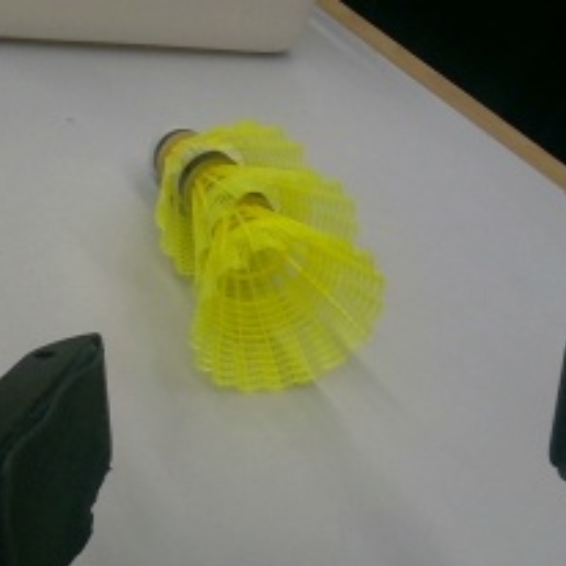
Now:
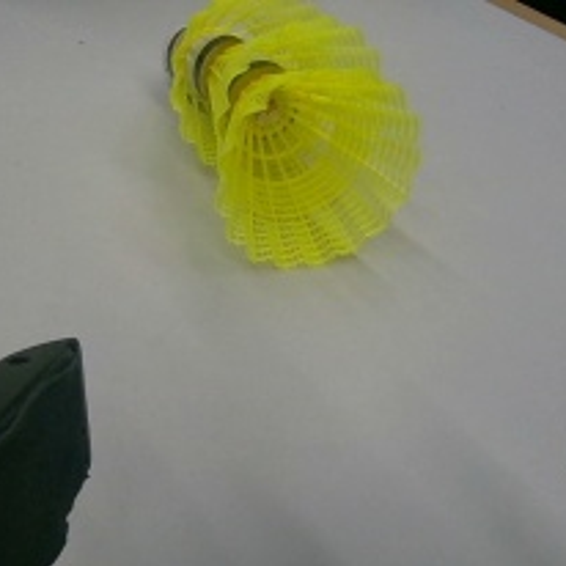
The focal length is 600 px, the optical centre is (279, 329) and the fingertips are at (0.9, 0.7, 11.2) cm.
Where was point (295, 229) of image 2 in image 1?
[259, 351]
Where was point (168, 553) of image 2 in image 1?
out of view
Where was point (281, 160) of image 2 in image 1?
[254, 281]
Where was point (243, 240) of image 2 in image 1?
[210, 366]
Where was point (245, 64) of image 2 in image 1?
[234, 191]
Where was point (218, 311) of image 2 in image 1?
[180, 435]
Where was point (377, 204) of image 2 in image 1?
[338, 339]
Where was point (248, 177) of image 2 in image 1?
[222, 303]
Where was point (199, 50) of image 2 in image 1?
[188, 161]
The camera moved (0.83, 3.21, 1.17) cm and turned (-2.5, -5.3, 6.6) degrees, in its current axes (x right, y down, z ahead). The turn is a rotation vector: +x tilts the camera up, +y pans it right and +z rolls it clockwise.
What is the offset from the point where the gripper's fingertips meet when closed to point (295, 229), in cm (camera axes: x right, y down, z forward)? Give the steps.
Match in image 1: (259, 351)
Lens distortion: small
Corrected for the turn = (259, 351) rotated by (2.5, 5.3, -6.6) degrees = (316, 324)
Disparity in y = 324 - 229 = 95 px
Pixels from centre = 324 - 329 = -5 px
Depth = (focal length * move down - pixels from centre * move ahead) / disparity = (600 * 3.21 - (-5) * 1.17) / 95 = (1926 - (-5.85)) / 95 = 1931.85 / 95 = 20.3 cm
Right of the camera = (x - centre x) * depth / focal length = (295 - 279) * 20.3 / 600 = 0.5 cm
Down from the camera = (y - centre y) * depth / focal length = (229 - 329) * 20.3 / 600 = -3.4 cm
From the fingertips = (right, down, depth) - fingertips = (0.5, -3.4, 20.3) - (0.9, 0.7, 11.2) = (-0.4, -4.1, 9.1) cm
Between the fingers? no
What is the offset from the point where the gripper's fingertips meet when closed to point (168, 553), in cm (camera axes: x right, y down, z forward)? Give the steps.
Match in image 1: out of view, so can't triangulate
Depth by eye ≈ 12.7 cm
Right of the camera = (x - centre x) * depth / focal length = (168 - 279) * 12.7 / 600 = -2.3 cm
Down from the camera = (y - centre y) * depth / focal length = (553 - 329) * 12.7 / 600 = 4.7 cm
From the fingertips = (right, down, depth) - fingertips = (-2.3, 4.7, 12.7) - (0.9, 0.7, 11.2) = (-3.2, 4.0, 1.5) cm
Between the fingers? no
